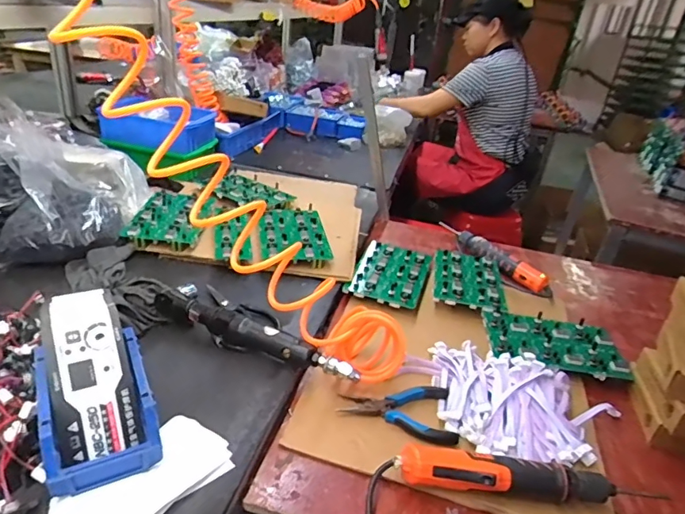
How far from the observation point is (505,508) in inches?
20.81

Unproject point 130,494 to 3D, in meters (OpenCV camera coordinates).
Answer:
(-0.207, 0.232, 0.467)

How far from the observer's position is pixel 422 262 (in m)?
0.98

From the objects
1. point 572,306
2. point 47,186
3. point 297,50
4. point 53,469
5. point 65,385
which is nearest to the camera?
point 53,469

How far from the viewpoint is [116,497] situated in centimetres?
46.3

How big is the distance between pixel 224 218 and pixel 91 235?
33.0 centimetres

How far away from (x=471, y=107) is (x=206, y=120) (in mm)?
1479

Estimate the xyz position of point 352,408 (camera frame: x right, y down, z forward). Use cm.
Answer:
(1.3, 19.7, 62.5)

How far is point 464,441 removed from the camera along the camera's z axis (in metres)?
0.60

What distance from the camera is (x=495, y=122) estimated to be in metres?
2.34

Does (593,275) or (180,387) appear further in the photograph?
(593,275)

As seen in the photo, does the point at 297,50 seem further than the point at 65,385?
Yes

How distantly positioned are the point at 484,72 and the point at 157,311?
2041 millimetres

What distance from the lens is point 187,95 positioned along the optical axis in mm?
1409

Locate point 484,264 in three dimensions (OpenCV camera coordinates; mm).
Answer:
(303, 16, 1018)

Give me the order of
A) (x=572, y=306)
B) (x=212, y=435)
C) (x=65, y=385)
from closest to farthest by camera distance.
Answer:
(x=65, y=385), (x=212, y=435), (x=572, y=306)

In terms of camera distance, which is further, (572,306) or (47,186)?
(572,306)

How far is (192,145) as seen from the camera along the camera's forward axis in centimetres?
120.6

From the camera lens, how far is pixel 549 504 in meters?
0.53

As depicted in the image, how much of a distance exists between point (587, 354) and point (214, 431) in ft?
1.96

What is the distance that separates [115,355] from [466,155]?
208.6 centimetres

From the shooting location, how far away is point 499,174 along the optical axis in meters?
2.29

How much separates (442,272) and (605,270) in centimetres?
47.6
